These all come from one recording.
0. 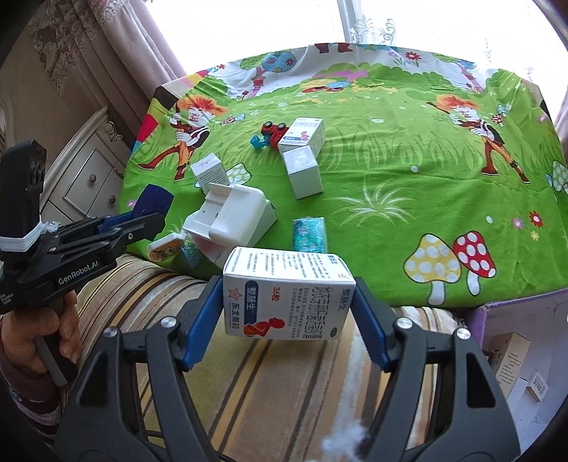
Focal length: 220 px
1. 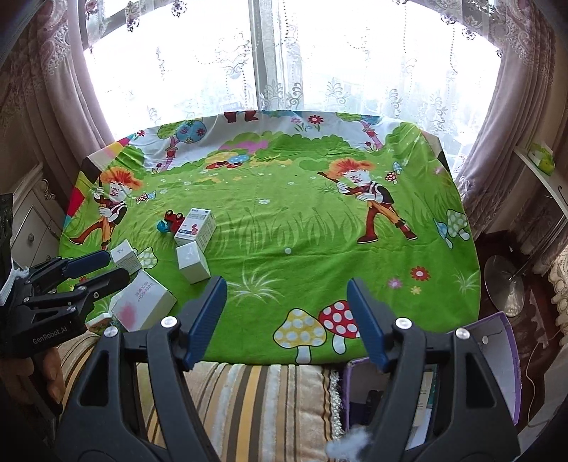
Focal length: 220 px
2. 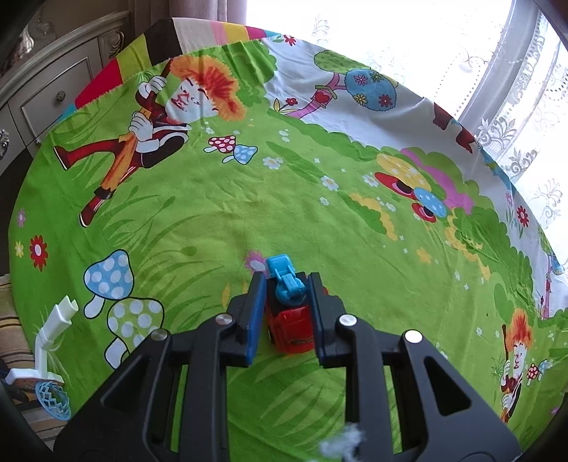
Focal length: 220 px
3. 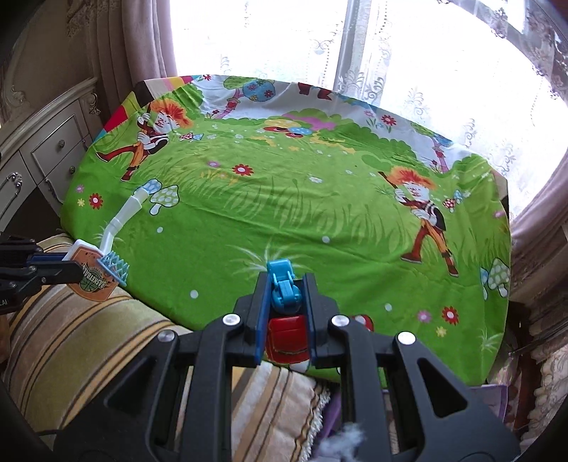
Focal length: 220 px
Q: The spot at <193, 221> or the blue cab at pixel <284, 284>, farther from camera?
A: spot at <193, 221>
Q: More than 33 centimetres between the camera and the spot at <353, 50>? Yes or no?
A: yes
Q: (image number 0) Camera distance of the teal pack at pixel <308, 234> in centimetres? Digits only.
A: 20.5
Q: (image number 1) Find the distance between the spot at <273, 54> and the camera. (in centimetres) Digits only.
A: 54.3
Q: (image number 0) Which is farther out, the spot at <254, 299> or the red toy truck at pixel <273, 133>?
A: red toy truck at pixel <273, 133>
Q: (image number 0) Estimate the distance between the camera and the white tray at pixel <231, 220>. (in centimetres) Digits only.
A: 19.8
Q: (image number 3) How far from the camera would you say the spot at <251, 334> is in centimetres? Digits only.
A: 7.3
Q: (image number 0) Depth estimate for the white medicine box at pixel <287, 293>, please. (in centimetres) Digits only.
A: 10.2
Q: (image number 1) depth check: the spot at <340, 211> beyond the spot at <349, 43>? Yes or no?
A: no
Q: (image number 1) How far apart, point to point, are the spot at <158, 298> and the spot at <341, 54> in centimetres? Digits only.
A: 76.6
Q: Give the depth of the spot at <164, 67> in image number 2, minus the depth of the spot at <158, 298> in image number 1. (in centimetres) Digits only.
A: -5.2
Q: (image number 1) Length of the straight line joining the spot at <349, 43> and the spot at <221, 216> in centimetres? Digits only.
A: 63.1
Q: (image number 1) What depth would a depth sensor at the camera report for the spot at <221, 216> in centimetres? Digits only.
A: 39.7
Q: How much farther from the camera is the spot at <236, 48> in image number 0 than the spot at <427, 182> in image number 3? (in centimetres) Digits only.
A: 14.9
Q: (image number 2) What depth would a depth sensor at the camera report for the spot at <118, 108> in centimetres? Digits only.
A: 17.6
